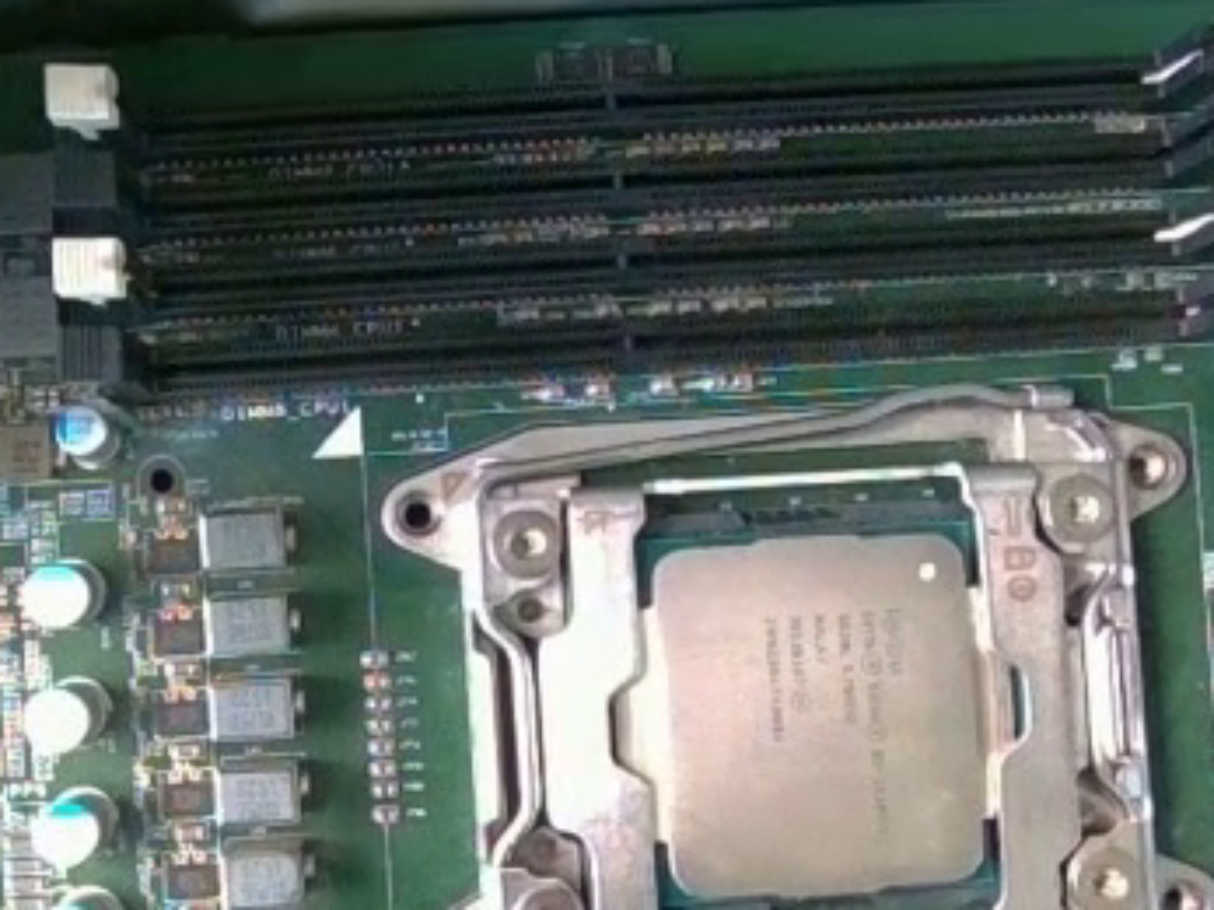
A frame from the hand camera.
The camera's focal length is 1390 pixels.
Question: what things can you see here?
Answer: a green circuit board, a cpu in its metal socket, memory slots with black and white latches, round capacitors and small grey block-shaped components.

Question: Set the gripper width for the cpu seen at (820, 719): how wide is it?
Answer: About 4 cm

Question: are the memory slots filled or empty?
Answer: they look empty

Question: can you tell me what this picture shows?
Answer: it's a close-up of a green computer motherboard with a processor sitting in a metal socket frame below a row of dark memory slots.

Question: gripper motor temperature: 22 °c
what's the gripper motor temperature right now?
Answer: 22 °c

